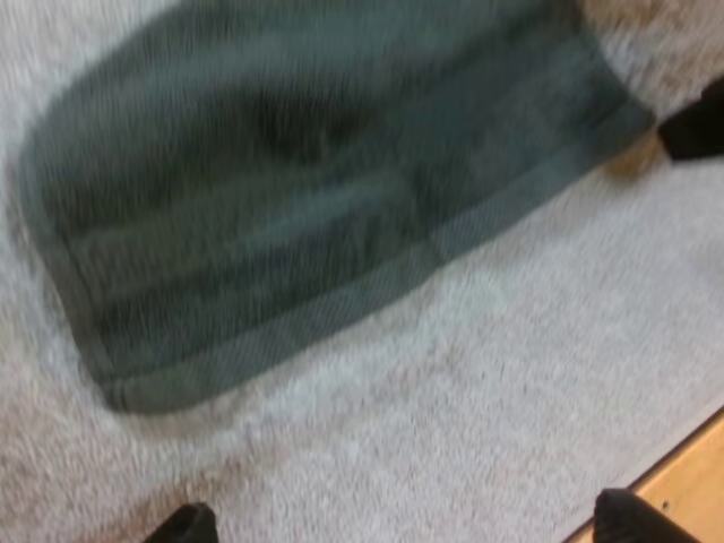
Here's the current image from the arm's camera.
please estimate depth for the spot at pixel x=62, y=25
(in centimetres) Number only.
23.5
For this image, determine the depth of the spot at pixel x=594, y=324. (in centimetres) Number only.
30.9
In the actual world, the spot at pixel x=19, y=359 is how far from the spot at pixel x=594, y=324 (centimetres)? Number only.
22.8
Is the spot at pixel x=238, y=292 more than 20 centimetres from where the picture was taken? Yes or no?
Yes
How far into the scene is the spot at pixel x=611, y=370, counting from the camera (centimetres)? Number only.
30.9
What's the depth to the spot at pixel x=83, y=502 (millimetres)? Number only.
218
